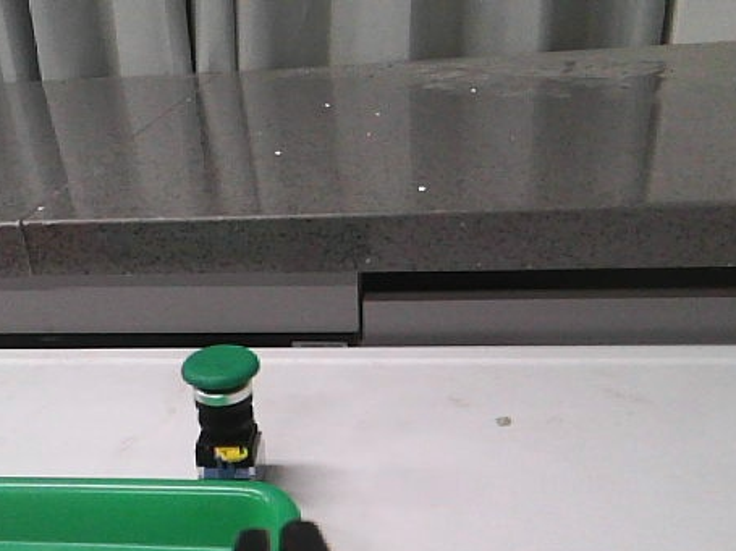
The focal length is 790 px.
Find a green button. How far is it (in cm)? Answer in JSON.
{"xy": [219, 367], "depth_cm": 38.3}
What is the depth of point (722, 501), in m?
0.389
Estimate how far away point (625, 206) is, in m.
0.479
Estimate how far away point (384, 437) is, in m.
0.459
